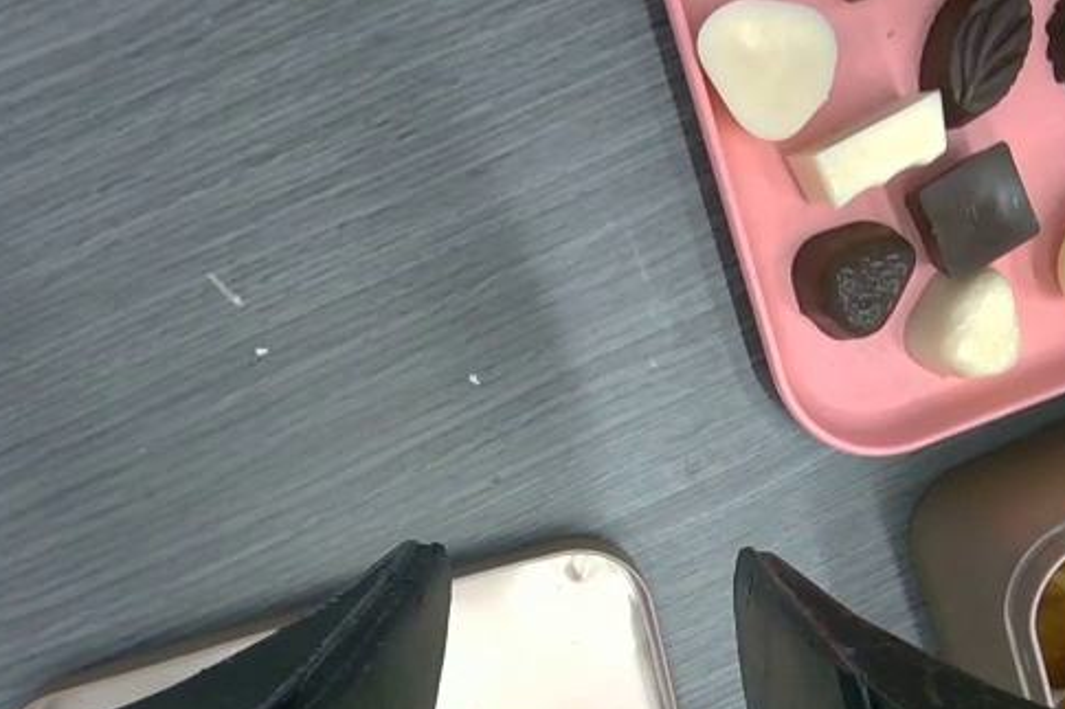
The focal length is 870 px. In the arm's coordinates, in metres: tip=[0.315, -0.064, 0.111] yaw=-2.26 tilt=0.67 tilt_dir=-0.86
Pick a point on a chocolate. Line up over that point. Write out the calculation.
Chocolate: pixel (980, 36)
Spot straight below the gripper: (546, 450)
Offset right in the image ≈ 0.111 m
Offset up in the image ≈ 0.108 m
Image right, in the arm's axes = (cos(yaw), sin(yaw)) = (cos(-2.26), sin(-2.26)) = (-0.636, -0.772)
Image up, in the arm's axes = (-sin(yaw), cos(yaw)) = (0.772, -0.636)
Move = offset right × image right + offset up × image up = 0.111 × (-0.636, -0.772) + 0.108 × (0.772, -0.636) = (0.013, -0.154) m
New position = tip + move = (0.315, -0.064) + (0.013, -0.154) = (0.328, -0.218) m
Length of the move = √(0.013² + (-0.154)²) = 0.155 m
Lined up already (within 0.02 m)? 0.155 ≥ 0.02, so no
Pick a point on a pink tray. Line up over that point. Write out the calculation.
Pink tray: pixel (857, 394)
Spot straight below the gripper: (546, 450)
Offset right in the image ≈ 0.090 m
Offset up in the image ≈ 0.015 m
Image right, in the arm's axes = (cos(yaw), sin(yaw)) = (cos(-2.26), sin(-2.26)) = (-0.636, -0.772)
Image up, in the arm's axes = (-sin(yaw), cos(yaw)) = (0.772, -0.636)
Move = offset right × image right + offset up × image up = 0.090 × (-0.636, -0.772) + 0.015 × (0.772, -0.636) = (-0.046, -0.079) m
New position = tip + move = (0.315, -0.064) + (-0.046, -0.079) = (0.269, -0.143) m
Length of the move = √((-0.046)² + (-0.079)²) = 0.091 m
Lined up already (within 0.02 m)? 0.091 ≥ 0.02, so no
